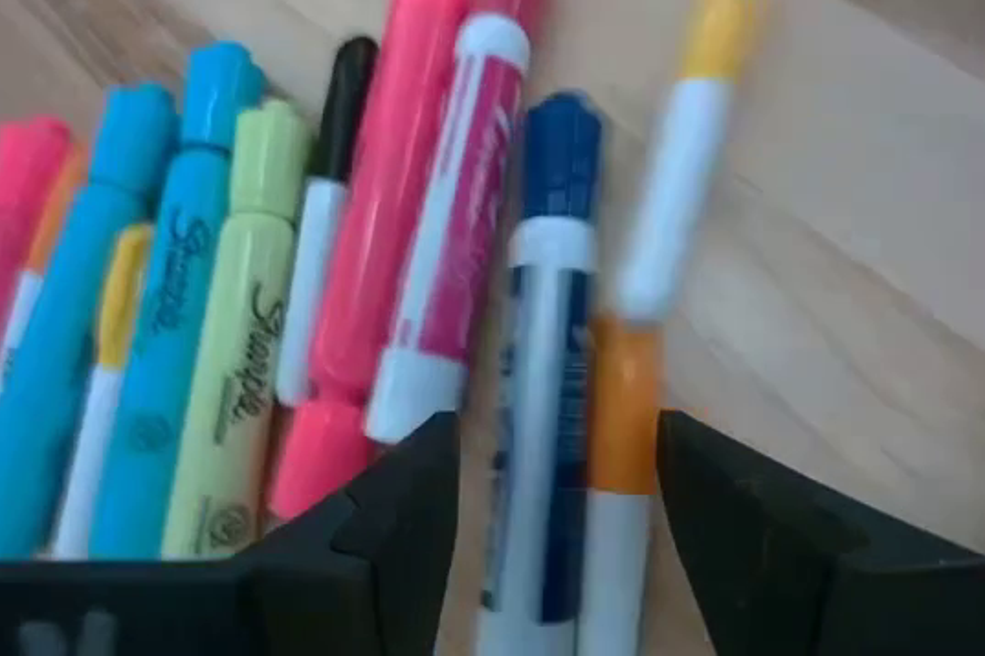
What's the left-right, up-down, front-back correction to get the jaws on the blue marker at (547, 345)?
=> My fingers reach the blue marker at (547, 345) once I move 2 mm to the left, 12 mm up and 10 mm forward.
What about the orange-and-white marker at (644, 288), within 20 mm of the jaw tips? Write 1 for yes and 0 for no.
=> 0
